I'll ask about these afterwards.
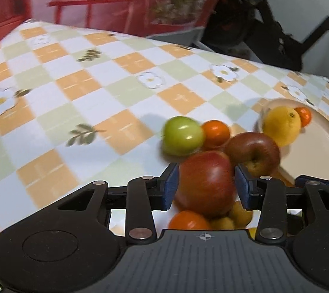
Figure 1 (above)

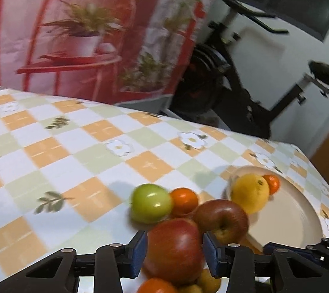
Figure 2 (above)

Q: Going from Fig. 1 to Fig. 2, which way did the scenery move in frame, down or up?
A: Down
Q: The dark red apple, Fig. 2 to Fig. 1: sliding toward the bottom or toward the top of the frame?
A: Toward the top
